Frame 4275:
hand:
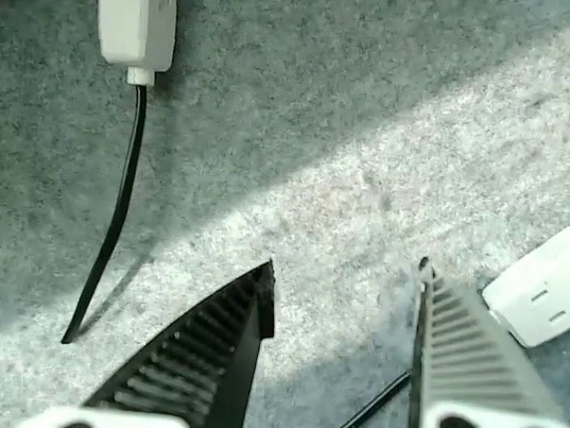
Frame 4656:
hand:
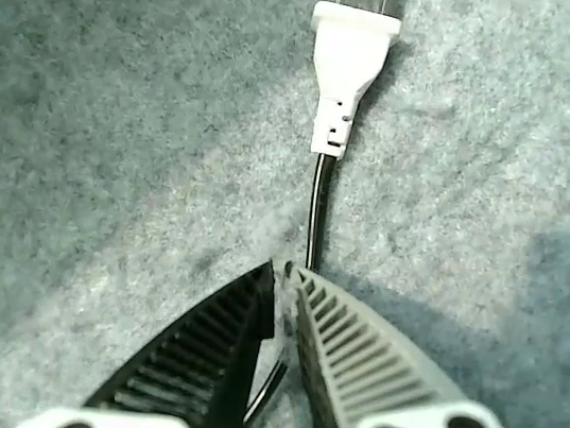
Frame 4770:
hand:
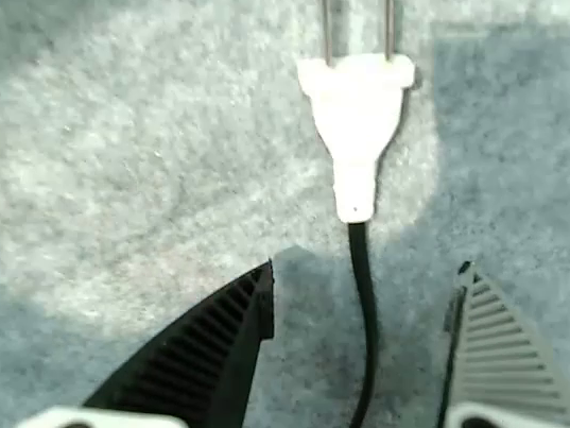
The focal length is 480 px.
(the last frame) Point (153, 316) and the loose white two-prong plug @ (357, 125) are 7.9 cm apart.
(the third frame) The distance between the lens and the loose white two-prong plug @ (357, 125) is 11.2 cm.
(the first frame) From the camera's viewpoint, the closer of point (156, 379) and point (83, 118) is point (156, 379).
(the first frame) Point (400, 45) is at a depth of 19.9 cm.
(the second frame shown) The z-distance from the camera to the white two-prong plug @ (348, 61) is 13.2 cm.
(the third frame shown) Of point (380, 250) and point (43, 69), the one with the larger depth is point (380, 250).
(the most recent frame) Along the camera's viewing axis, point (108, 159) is 11.6 cm out.
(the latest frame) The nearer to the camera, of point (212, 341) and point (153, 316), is point (212, 341).
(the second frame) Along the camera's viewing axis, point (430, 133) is 13.4 cm out.
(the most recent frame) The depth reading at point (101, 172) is 11.8 cm.
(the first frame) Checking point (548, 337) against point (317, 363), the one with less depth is point (548, 337).
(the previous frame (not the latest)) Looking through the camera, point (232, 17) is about 13.9 cm away.
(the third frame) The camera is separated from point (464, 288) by 11.2 cm.
